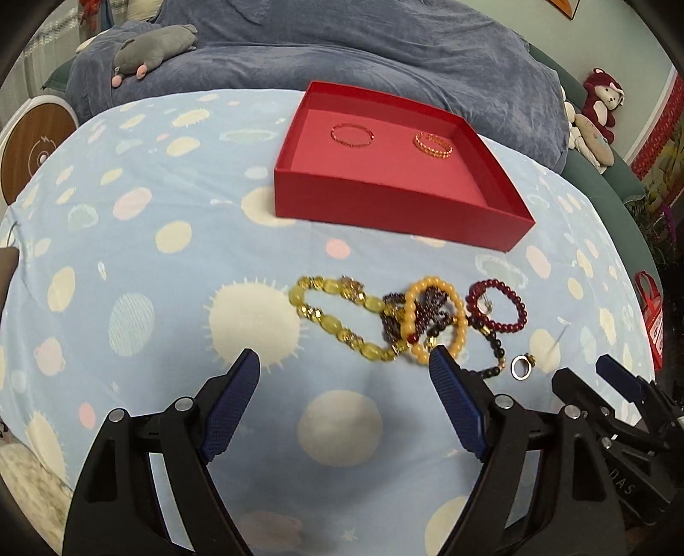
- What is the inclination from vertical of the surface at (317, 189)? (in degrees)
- roughly 1°
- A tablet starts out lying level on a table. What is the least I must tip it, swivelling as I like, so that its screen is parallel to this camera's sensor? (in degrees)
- roughly 33°
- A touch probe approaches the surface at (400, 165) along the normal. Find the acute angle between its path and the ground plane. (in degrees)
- roughly 90°
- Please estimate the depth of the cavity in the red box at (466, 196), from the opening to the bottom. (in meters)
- roughly 0.05 m
